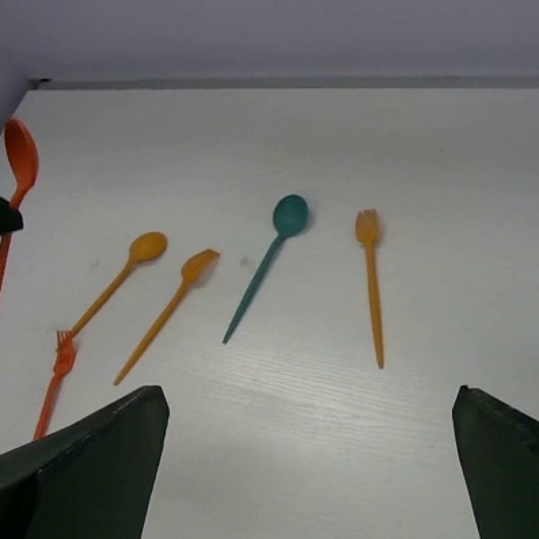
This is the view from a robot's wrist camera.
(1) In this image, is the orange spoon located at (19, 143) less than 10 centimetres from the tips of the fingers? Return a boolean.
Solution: False
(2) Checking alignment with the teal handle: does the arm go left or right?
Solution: Left
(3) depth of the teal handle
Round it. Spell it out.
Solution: Fifty-five centimetres
